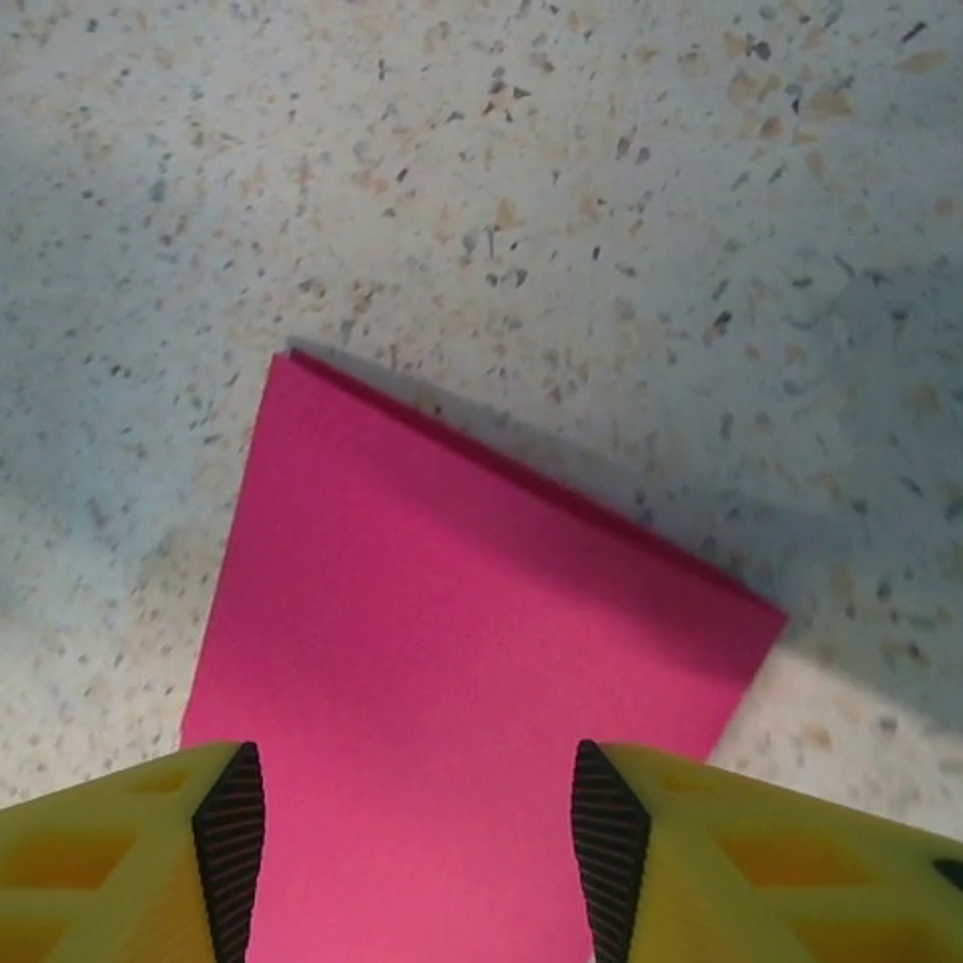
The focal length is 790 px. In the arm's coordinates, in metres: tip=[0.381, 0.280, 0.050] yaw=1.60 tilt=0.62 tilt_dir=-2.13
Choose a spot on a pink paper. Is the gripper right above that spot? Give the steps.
Pink paper: pixel (432, 620)
Spot straight below the gripper: (543, 675)
Error right in the picture ≈ -0.021 m
Error up in the picture ≈ 0.006 m
Picture right, in the arm's axes = (cos(yaw), sin(yaw)) = (cos(1.60), sin(1.60)) = (-0.029, 1.000)
Picture up, in the arm's axes = (-sin(yaw), cos(yaw)) = (-1.000, -0.029)
Move = error right · picture right + error up · picture up = -0.021 · (-0.029, 1.000) + 0.006 · (-1.000, -0.029) = (-0.005, -0.021) m
New position = tip + move = (0.381, 0.280) + (-0.005, -0.021) = (0.376, 0.259) m
Distance to move = √((-0.005)² + (-0.021)²) = 0.022 m
Lined up (within 0.02 m)? 0.022 ≥ 0.02, so no
